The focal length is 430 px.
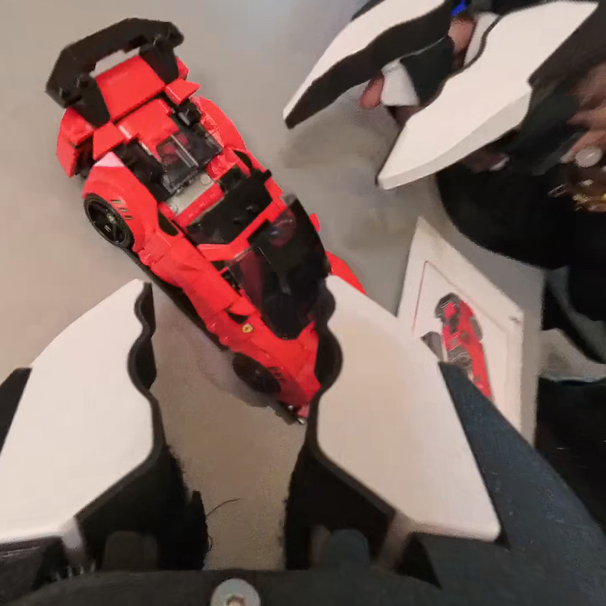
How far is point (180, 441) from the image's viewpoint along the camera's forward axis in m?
0.167

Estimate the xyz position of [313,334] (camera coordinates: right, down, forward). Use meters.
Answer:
(0.003, 0.014, 0.191)

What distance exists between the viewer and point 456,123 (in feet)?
0.538

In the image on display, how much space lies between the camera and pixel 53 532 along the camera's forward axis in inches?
2.20

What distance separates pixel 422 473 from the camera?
0.072 m

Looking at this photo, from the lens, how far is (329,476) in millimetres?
71

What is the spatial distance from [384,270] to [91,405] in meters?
0.222

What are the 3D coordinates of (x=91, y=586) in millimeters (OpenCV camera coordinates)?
(-26, 35, 47)

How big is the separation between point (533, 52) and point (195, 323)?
16.2 centimetres

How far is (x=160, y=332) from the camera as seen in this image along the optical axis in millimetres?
174

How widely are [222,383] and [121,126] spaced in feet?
0.369

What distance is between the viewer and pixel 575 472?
12.67 inches

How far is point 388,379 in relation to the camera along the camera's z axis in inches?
3.59

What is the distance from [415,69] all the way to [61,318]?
199mm

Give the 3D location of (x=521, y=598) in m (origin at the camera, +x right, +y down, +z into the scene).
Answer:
(0.027, 0.037, 0.058)

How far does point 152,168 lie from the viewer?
0.533ft
